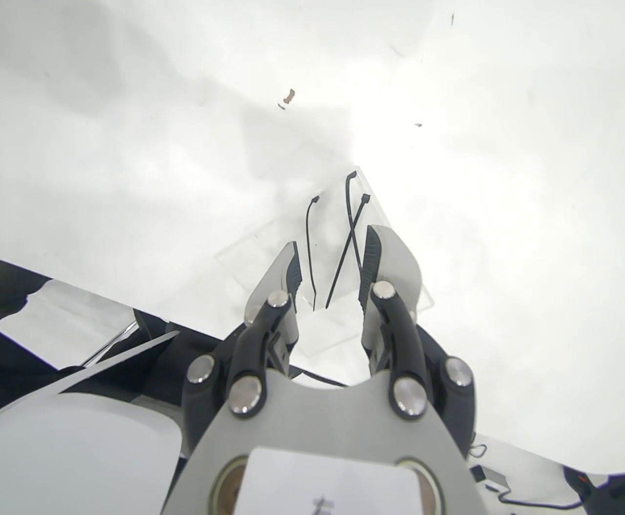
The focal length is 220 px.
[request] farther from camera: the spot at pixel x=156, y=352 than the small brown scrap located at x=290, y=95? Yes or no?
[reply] yes
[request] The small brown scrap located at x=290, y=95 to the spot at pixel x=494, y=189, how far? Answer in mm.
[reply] 136 millimeters
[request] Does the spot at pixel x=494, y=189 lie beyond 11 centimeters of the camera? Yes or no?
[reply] yes
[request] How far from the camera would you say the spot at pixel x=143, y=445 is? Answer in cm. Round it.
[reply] 19 centimeters
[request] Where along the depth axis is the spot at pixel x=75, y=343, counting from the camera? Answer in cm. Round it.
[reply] 119 centimeters
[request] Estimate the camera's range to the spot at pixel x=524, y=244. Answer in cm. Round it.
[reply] 15 centimeters
